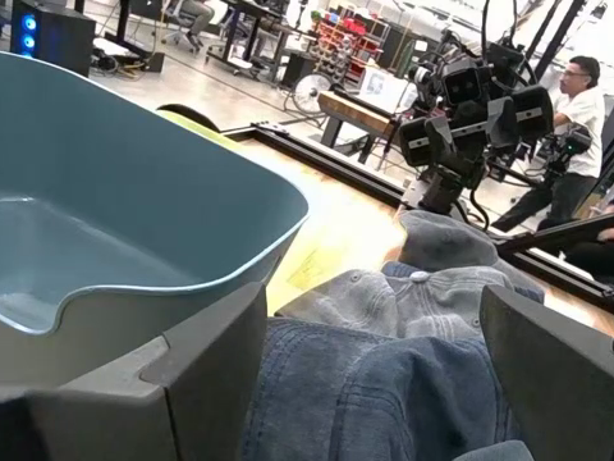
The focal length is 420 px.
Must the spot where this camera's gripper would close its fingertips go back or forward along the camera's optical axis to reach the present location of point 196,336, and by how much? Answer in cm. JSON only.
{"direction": "back", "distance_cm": 3.3}

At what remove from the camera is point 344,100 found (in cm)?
187.0

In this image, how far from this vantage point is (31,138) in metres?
0.34

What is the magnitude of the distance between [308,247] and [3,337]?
1.125ft

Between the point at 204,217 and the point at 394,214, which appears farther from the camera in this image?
the point at 394,214

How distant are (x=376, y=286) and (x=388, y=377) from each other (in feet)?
0.44

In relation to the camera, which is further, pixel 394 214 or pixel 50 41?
pixel 50 41

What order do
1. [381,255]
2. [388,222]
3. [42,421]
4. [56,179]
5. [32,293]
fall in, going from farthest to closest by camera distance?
[388,222] → [381,255] → [56,179] → [32,293] → [42,421]

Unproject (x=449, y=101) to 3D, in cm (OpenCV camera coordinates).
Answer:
(19.3, -17.4, 54.4)

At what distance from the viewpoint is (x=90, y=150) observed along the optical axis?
0.35 m

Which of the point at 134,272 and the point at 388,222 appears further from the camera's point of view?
the point at 388,222

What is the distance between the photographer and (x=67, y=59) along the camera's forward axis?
10.610 ft

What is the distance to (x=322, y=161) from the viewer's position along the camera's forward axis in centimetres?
80.4

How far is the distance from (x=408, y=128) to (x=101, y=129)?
378 millimetres

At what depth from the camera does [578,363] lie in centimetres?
6.6

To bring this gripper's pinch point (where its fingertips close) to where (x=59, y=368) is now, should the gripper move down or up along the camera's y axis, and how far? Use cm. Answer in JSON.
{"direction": "down", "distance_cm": 3.9}

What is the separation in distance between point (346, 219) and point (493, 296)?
530mm

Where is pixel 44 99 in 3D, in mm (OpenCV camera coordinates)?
(-198, -99, 332)

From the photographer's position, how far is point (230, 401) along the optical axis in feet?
0.27

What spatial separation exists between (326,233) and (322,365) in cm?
34.6

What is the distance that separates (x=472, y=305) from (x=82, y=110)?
0.34 m

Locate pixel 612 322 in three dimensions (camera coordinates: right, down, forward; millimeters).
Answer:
(517, 155, 651)

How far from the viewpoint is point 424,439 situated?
199mm

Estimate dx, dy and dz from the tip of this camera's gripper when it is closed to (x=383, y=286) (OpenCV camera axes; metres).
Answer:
(0.043, 0.026, 0.230)

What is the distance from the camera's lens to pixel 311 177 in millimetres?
744

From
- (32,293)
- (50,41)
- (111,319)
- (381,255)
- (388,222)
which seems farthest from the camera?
(50,41)

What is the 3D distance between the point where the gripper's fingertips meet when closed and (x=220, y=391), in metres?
0.05
